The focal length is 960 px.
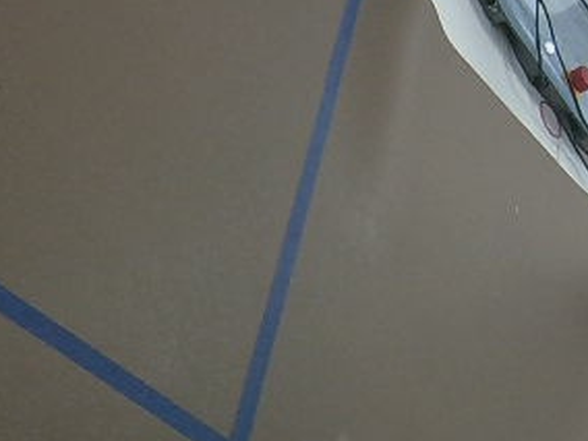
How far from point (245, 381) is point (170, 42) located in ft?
0.512

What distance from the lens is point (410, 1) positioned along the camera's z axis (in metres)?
0.596

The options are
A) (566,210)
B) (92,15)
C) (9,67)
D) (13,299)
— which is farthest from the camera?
(566,210)

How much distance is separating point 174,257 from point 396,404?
5.38 inches

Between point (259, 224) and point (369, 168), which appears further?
point (369, 168)

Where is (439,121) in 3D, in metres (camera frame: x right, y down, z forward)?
(0.086, -0.059, 0.572)

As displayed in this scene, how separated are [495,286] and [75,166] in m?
0.276

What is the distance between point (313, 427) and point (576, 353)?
0.826ft

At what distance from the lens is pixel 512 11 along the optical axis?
923 millimetres

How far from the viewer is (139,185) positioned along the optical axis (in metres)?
0.393

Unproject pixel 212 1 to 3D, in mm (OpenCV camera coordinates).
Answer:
(-39, -105, 464)

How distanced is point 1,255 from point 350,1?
287 millimetres

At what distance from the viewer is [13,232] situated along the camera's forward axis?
34.4cm

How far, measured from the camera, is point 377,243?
48.8cm

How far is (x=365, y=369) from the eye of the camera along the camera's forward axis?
1.470 feet

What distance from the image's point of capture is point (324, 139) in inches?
19.16

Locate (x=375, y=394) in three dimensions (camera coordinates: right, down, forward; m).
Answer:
(0.038, 0.081, 0.447)

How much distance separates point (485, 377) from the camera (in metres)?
0.514

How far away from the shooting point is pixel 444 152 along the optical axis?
0.564 meters

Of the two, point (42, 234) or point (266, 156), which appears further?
point (266, 156)

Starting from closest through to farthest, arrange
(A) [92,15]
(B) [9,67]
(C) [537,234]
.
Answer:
(B) [9,67]
(A) [92,15]
(C) [537,234]

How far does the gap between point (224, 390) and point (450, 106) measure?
0.274 m

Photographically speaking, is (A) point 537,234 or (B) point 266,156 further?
(A) point 537,234
